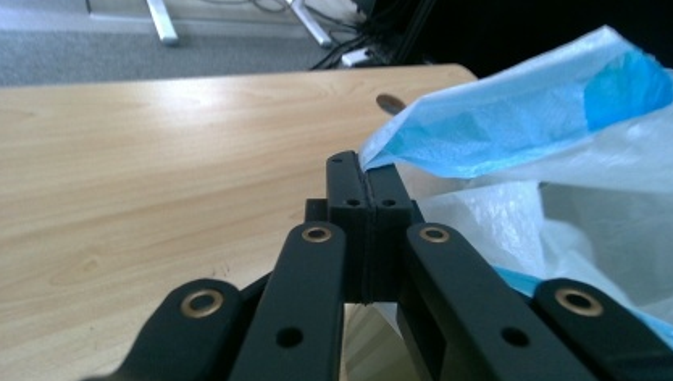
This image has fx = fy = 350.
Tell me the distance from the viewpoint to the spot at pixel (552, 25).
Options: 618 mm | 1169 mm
1169 mm
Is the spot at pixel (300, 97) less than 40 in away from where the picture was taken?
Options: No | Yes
Yes
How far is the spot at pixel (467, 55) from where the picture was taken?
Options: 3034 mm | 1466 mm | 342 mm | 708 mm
1466 mm
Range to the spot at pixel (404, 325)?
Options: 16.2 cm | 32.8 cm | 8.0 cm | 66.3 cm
8.0 cm
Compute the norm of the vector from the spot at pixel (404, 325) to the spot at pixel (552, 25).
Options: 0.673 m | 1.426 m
1.426 m
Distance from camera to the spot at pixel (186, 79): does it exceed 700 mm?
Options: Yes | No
No
